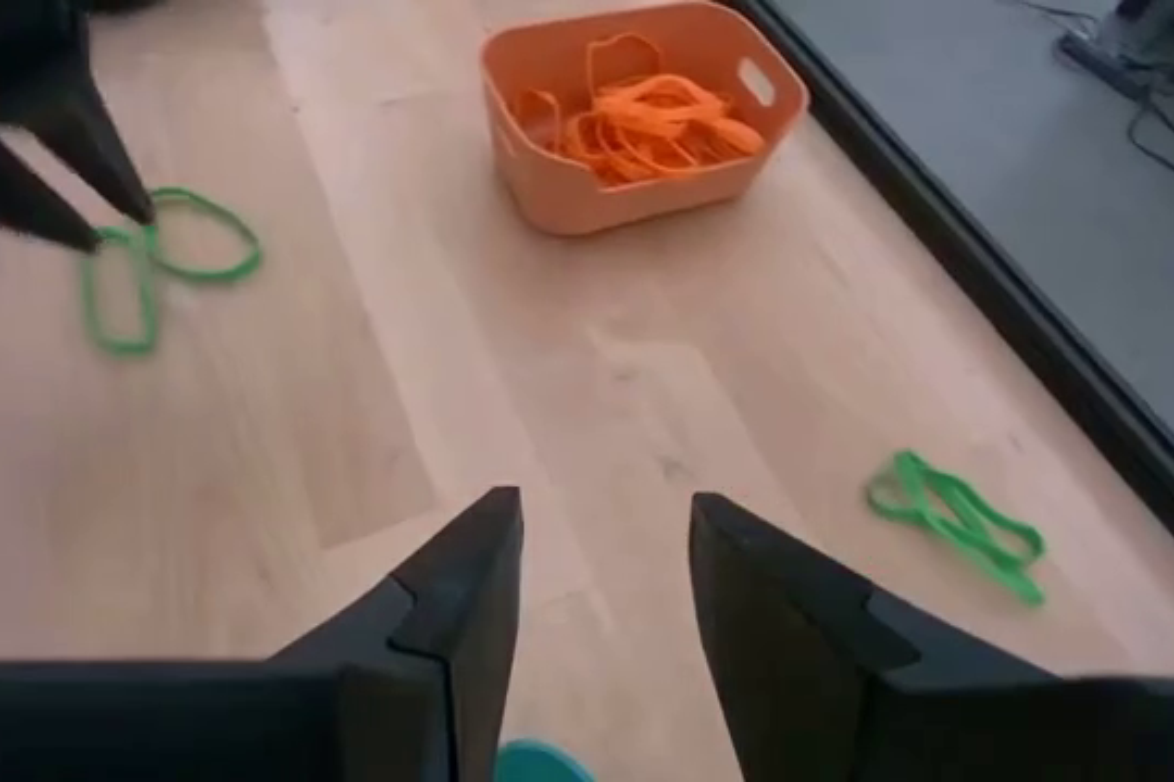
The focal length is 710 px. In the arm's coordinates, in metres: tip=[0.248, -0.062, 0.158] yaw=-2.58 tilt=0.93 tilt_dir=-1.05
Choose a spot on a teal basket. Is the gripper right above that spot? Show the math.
Teal basket: at (529, 750)
Where the gripper would land: (552, 700)
Gap right in the picture ~ -0.009 m
Gap up in the picture ~ -0.022 m
Picture right, in the arm's axes = (cos(yaw), sin(yaw)) = (cos(-2.58), sin(-2.58)) = (-0.846, -0.533)
Picture up, in the arm's axes = (-sin(yaw), cos(yaw)) = (0.533, -0.846)
Move = gap right * picture right + gap up * picture up = -0.009 * (-0.846, -0.533) + (-0.022) * (0.533, -0.846) = (-0.004, 0.023) m
New position = tip + move = (0.248, -0.062) + (-0.004, 0.023) = (0.244, -0.039) m
Distance to move = sqrt((-0.004)**2 + 0.023**2) = 0.023 m
Lined up (within 0.02 m)? 0.023 >= 0.02, so no
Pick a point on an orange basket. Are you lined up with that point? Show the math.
Orange basket: at (712, 44)
Where the gripper would land: (552, 700)
Gap right in the picture ~ 0.087 m
Gap up in the picture ~ 0.329 m
Picture right, in the arm's axes = (cos(yaw), sin(yaw)) = (cos(-2.58), sin(-2.58)) = (-0.846, -0.533)
Picture up, in the arm's axes = (-sin(yaw), cos(yaw)) = (0.533, -0.846)
Move = gap right * picture right + gap up * picture up = 0.087 * (-0.846, -0.533) + 0.329 * (0.533, -0.846) = (0.102, -0.325) m
New position = tip + move = (0.248, -0.062) + (0.102, -0.325) = (0.350, -0.387) m
Distance to move = sqrt(0.102**2 + (-0.325)**2) = 0.341 m
Lined up (within 0.02 m)? 0.341 >= 0.02, so no
